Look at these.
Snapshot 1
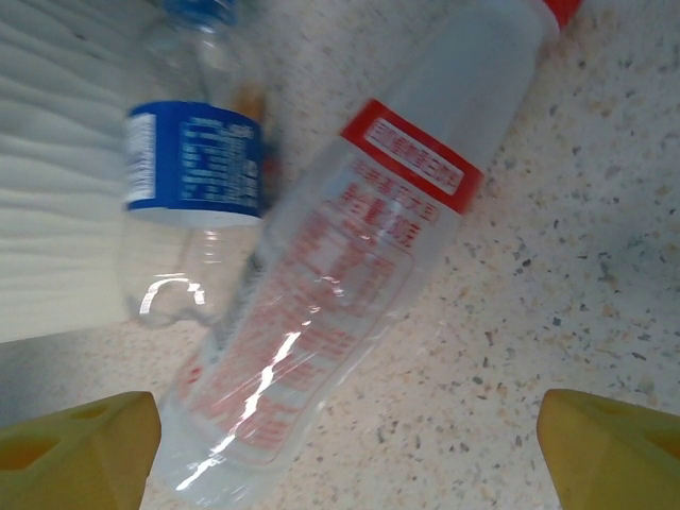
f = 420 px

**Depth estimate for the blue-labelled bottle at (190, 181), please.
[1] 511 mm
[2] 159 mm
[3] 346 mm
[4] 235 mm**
2

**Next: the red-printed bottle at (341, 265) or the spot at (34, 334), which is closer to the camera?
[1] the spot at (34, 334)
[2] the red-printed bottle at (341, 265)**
2

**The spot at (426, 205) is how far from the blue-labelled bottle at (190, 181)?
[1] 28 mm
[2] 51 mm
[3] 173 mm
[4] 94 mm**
4

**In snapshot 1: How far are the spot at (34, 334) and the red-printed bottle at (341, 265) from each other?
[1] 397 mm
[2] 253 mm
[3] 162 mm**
3

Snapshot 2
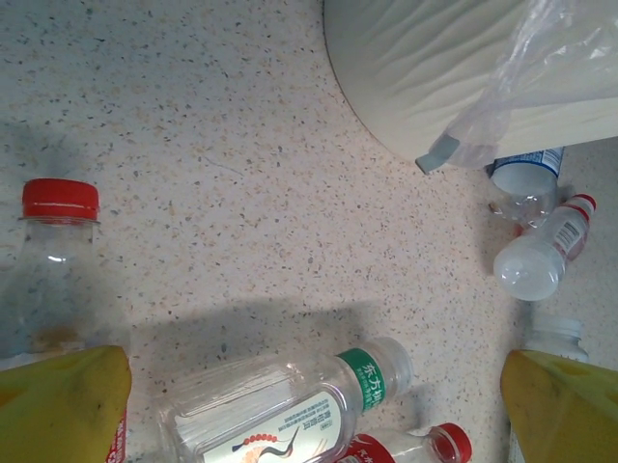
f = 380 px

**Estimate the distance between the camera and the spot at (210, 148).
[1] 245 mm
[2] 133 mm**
1

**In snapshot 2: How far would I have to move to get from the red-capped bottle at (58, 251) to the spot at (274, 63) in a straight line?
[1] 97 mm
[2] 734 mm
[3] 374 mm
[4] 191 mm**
4

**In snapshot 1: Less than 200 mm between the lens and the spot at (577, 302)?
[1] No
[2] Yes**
2

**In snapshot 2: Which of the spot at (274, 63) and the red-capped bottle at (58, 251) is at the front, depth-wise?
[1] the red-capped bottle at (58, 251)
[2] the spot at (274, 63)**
1

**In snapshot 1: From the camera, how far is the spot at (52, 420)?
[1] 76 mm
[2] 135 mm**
1

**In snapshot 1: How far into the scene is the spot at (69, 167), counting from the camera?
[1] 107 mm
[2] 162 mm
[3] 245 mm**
2

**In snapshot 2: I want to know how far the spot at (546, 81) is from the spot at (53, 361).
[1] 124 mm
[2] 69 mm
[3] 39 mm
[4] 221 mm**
4

